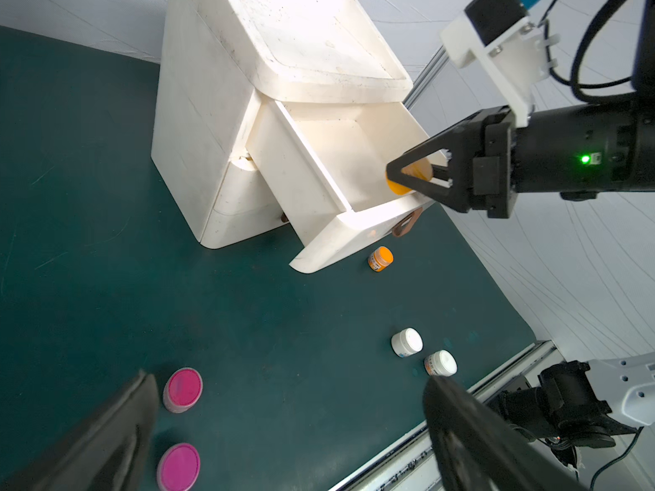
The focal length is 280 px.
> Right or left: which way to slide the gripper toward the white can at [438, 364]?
Right.
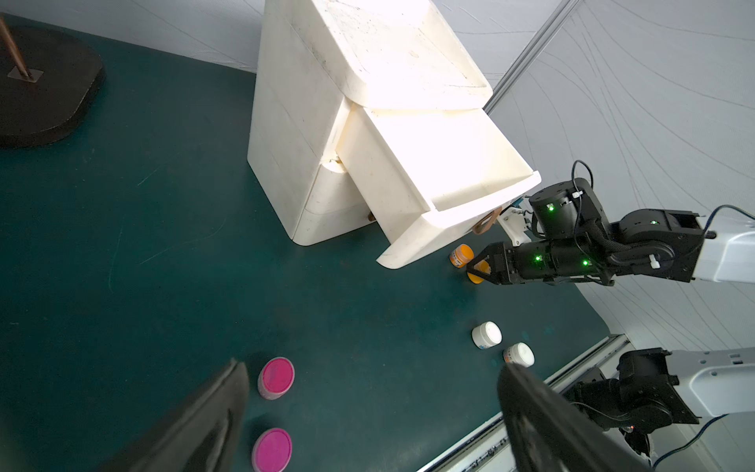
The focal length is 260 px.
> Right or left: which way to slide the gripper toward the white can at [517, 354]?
Right.
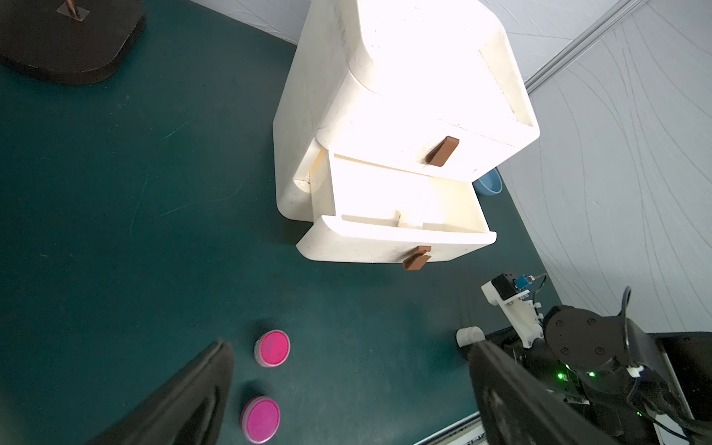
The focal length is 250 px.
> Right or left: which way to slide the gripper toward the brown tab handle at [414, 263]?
Right.
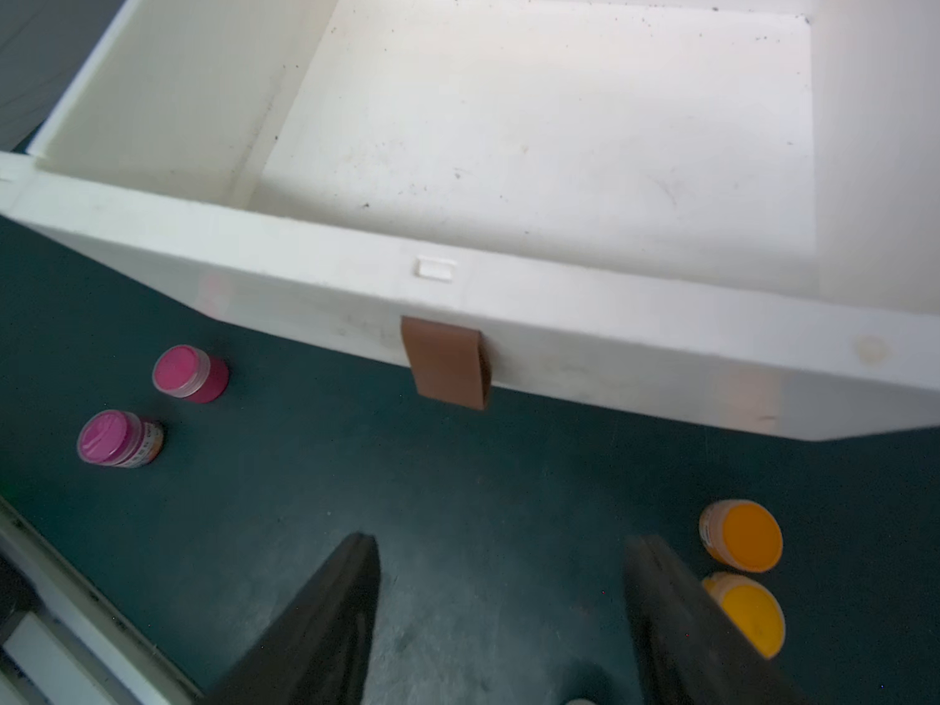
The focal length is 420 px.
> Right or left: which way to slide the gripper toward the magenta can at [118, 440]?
Left.
